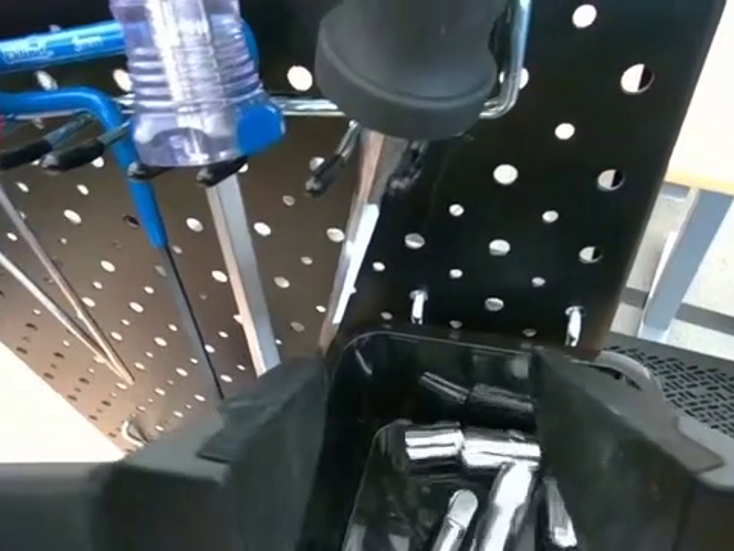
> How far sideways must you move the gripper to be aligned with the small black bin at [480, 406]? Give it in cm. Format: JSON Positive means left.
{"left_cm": -2.4}
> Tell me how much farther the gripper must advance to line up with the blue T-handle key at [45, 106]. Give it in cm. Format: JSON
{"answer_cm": 3.2}
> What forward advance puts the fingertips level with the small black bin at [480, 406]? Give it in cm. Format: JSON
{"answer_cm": 5.3}
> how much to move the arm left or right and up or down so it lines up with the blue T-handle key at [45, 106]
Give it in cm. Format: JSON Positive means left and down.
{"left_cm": 9.4, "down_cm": -5.3}
